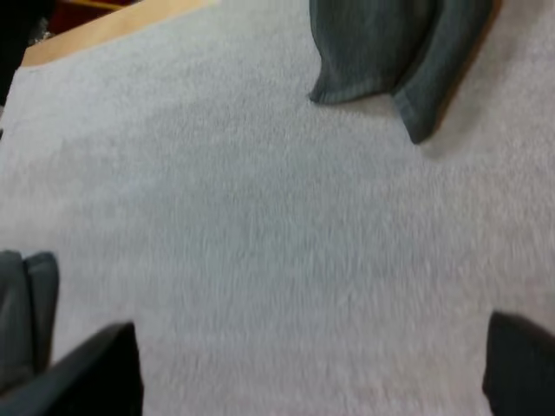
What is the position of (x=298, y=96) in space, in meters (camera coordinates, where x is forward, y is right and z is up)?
(0.520, 0.014, 0.118)

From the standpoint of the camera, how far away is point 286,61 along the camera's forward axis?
1.791 ft

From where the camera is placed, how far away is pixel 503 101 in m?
0.399

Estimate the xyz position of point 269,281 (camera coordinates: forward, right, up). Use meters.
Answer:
(0.461, -0.013, -0.057)

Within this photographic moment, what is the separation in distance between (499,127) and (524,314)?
0.139 meters

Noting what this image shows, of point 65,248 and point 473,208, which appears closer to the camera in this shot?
point 473,208

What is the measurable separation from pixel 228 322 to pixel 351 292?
0.123 meters

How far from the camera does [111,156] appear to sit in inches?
26.14

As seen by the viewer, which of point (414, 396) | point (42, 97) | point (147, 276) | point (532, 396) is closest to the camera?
point (532, 396)

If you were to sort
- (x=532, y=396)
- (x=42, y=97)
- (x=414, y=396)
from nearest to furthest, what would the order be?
(x=532, y=396), (x=414, y=396), (x=42, y=97)

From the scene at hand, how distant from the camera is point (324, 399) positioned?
0.396 m

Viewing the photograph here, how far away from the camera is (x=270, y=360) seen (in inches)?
17.06

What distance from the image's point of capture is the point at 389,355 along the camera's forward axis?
0.380 meters

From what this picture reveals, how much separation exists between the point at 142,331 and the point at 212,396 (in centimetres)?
11.7

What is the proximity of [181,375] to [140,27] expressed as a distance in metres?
0.484

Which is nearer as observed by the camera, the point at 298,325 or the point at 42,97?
the point at 298,325

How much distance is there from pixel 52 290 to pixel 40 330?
5.5 cm

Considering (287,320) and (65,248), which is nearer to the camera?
(287,320)

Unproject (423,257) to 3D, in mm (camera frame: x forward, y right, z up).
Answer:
(390, 103, -31)

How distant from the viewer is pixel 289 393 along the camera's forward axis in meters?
0.414

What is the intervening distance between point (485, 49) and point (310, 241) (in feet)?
0.683

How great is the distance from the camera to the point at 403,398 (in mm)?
364

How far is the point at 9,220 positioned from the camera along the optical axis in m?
0.749
